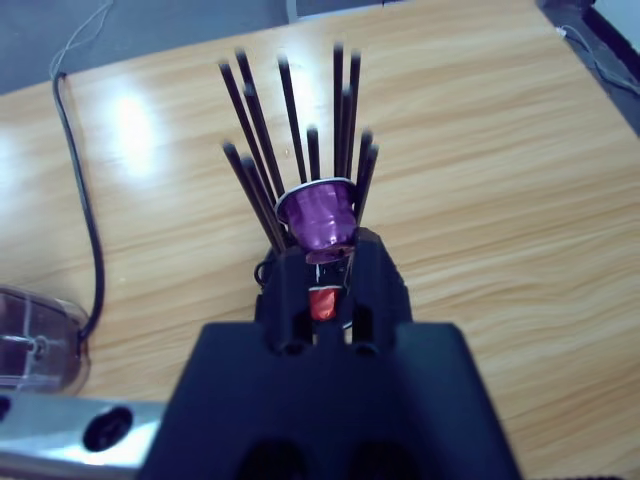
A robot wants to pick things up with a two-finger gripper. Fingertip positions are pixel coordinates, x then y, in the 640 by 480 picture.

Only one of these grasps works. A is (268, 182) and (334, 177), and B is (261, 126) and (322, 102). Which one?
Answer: B

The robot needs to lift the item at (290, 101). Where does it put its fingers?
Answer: [[272, 127], [315, 121]]

